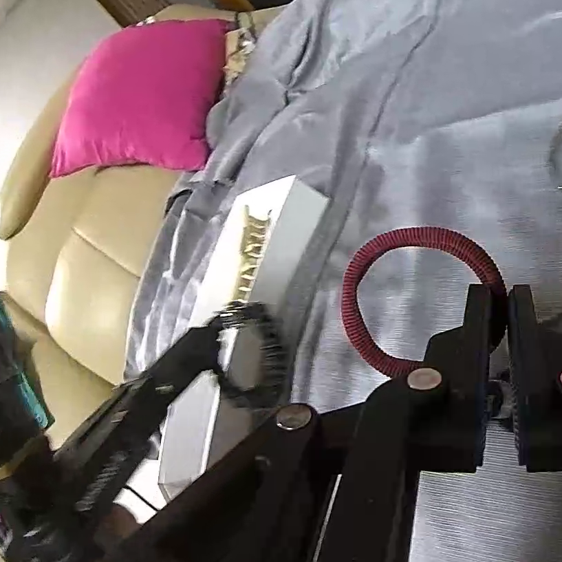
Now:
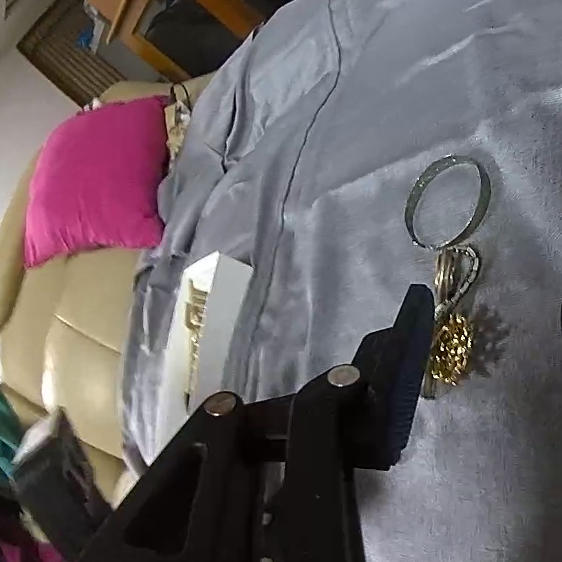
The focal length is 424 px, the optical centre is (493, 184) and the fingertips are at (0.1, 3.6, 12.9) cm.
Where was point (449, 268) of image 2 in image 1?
out of view
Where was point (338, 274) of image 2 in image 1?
[449, 216]
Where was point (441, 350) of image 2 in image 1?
out of view
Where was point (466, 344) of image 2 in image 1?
out of view
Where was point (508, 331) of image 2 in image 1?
out of view
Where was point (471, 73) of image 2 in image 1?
out of view
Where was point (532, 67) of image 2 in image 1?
out of view
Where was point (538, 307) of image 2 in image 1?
out of view
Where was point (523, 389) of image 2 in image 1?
out of view
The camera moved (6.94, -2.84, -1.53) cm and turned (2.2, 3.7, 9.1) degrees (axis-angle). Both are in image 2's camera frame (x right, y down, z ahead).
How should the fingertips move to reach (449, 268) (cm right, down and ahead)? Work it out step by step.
Same point in image 1: out of view, so can't triangulate
Depth ≈ 22.2 cm
Right of the camera = (x − centre x) × depth / focal length = (449 − 493) × 22.2 / 424 = -2.3 cm
Down from the camera = (y − centre y) × depth / focal length = (268 − 184) × 22.2 / 424 = 4.4 cm
Offset = (right, down, depth) − fingertips = (-2.3, 4.4, 22.2) − (0.1, 3.6, 12.9) = (-2.4, 0.8, 9.3) cm
Would closing now pinch that exact spot? no
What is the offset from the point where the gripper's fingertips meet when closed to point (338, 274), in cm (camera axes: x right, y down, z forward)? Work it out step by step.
Same point in image 1: (449, 216)
Lens distortion: too large to triangulate
Depth ≈ 28.6 cm
Right of the camera ≈ -11.1 cm
Down from the camera ≈ 6.5 cm
Offset = (right, down, depth) − fingertips = (-11.1, 6.5, 28.6) − (0.1, 3.6, 12.9) = (-11.2, 2.9, 15.7) cm
Would closing now pinch that exact spot? no
